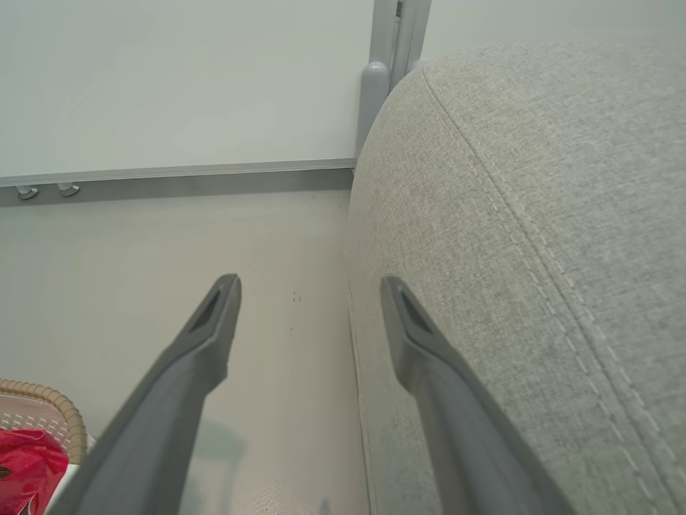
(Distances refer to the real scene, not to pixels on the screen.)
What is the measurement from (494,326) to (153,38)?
1.738 feet

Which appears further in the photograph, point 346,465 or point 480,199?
point 346,465

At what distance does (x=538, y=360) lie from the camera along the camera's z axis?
4.60 inches

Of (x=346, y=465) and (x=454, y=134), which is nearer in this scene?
(x=454, y=134)

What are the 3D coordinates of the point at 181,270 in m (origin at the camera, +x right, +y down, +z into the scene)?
(-0.242, 0.019, 0.505)

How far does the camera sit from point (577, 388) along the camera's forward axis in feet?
0.350

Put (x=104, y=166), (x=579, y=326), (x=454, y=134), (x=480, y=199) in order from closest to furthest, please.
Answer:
(x=579, y=326) → (x=480, y=199) → (x=454, y=134) → (x=104, y=166)

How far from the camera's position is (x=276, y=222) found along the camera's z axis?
1.930ft

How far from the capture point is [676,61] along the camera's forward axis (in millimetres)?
193

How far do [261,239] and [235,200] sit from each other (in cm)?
11.6

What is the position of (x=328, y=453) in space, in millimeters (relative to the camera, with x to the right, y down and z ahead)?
(-15, 200, 357)

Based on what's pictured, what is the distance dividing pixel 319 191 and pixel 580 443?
587 mm

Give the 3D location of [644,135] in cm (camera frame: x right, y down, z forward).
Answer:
(12.0, -4.9, 15.0)

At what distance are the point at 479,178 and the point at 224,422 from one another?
0.350 m

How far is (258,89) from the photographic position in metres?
0.502

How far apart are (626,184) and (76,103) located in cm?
63.0

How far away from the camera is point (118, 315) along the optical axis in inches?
17.52

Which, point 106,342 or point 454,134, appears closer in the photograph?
point 454,134

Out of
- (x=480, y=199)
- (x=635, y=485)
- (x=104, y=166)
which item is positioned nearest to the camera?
(x=635, y=485)

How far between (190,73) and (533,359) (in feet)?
1.751

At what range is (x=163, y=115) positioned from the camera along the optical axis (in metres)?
0.504

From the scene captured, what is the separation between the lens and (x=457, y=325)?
0.144 m

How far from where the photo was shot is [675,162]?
0.138 meters
